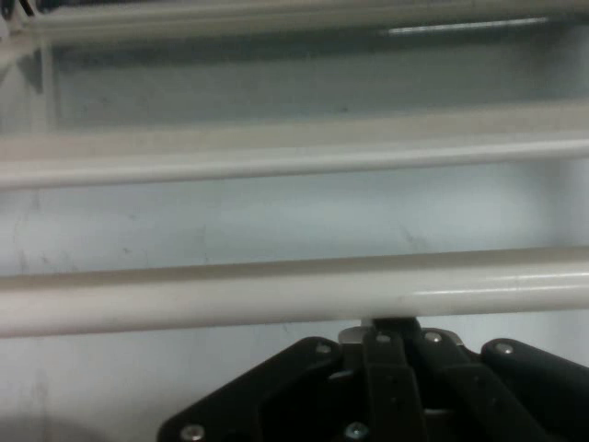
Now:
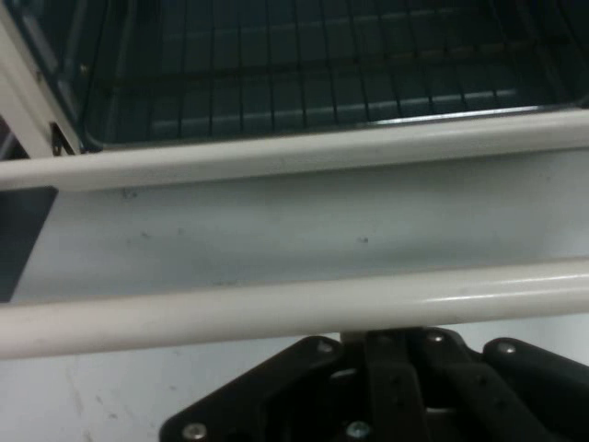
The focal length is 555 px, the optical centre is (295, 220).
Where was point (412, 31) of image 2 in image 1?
out of view
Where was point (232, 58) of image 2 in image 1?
out of view
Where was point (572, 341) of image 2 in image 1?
[557, 206]
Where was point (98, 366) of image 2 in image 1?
[40, 222]
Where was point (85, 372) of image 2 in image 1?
[25, 228]
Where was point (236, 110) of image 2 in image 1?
out of view
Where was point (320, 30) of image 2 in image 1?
out of view
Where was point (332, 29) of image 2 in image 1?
out of view
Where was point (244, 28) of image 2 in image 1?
out of view
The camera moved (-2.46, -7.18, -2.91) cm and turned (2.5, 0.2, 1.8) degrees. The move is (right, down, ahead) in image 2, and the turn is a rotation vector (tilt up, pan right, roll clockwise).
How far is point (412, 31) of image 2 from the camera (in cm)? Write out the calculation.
Match in image 1: out of view, so can't triangulate
Depth by eye ≈ 49.9 cm
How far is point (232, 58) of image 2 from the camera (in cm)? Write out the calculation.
Match in image 1: out of view, so can't triangulate
Depth by eye ≈ 49.5 cm
